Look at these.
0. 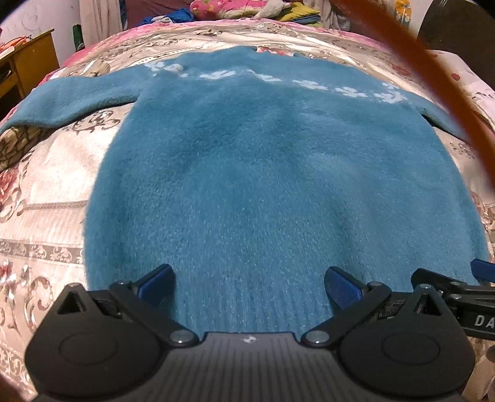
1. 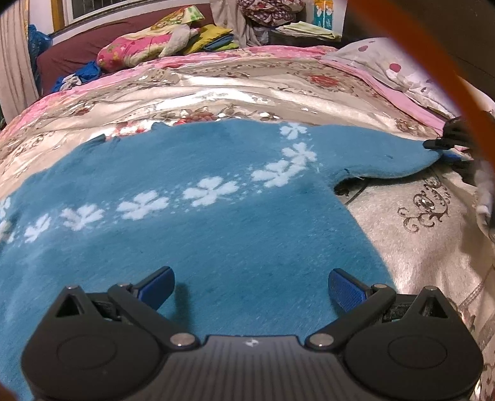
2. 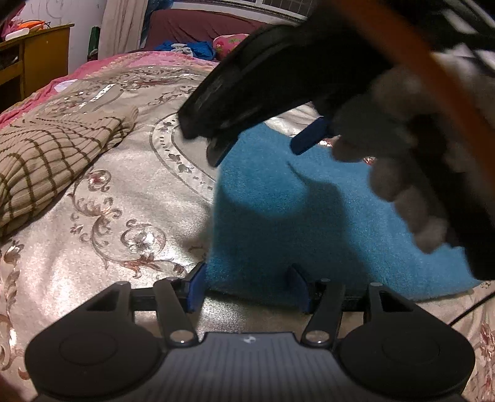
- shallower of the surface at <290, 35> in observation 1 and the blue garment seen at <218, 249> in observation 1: the blue garment seen at <218, 249> in observation 1
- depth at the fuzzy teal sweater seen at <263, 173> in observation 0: 0.186 m
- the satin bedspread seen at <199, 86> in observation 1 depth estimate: 0.478 m
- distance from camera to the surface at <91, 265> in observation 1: 0.162 m
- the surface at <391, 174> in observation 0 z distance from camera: 0.194 m
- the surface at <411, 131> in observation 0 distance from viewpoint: 0.245 m
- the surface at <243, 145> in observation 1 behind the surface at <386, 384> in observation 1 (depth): 0.262 m
